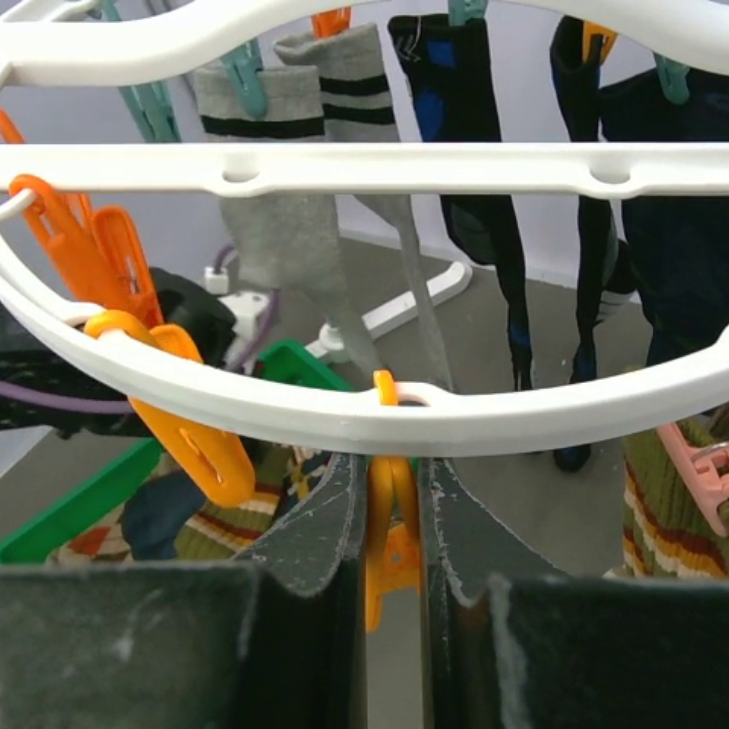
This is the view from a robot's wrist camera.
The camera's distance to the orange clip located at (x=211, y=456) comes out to 174 millimetres.
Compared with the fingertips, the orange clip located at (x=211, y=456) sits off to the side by 56 millimetres to the left.
